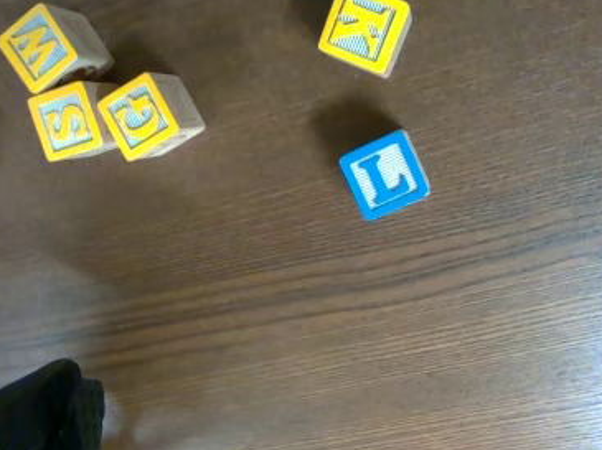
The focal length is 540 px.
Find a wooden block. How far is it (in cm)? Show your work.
Location: (55, 51)
Opposite edges: (19, 73), (90, 25)
Apparent size = √((90 - 19)² + (73 - 25)²) = 86 px
Real size ≈ 4.0 cm
Depth = focal length · real size / apparent size = 540 · 4.0 / 86 = 25.1 cm
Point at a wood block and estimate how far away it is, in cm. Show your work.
Location: (150, 116)
Opposite edges: (114, 136), (189, 94)
Apparent size = √((189 - 114)² + (136 - 94)²) = 86 px
Real size ≈ 4.0 cm
Depth = focal length · real size / apparent size = 540 · 4.0 / 86 = 25.1 cm
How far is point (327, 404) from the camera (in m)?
0.283
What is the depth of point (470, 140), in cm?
25.2
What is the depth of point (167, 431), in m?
0.299
